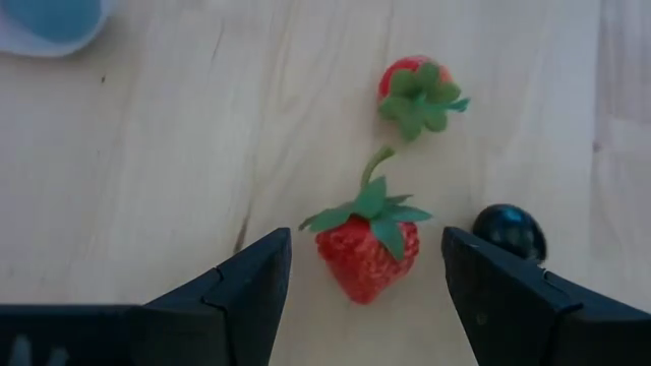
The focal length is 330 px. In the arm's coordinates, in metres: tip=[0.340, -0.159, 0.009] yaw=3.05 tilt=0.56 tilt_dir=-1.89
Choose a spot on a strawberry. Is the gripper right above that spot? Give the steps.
Strawberry: at (366, 247)
Going straight down, the gripper lands at: (358, 243)
Gap right in the picture: about 0.000 m
Gap up in the picture: about -0.002 m
Picture right, in the arm's axes = (cos(yaw), sin(yaw)) = (cos(3.05), sin(3.05)) = (-0.996, 0.091)
Picture up, in the arm's axes = (-sin(yaw), cos(yaw)) = (-0.091, -0.996)
Move = gap right * picture right + gap up * picture up = 0.000 * (-0.996, 0.091) + (-0.002) * (-0.091, -0.996) = (0.000, 0.002) m
Target = tip + move = (0.340, -0.159) + (0.000, 0.002) = (0.340, -0.157) m
Length of the move = sqrt(0.000^2 + 0.002^2) = 0.002 m
Lined up (within 0.02 m)? 0.002 < 0.02, so yes
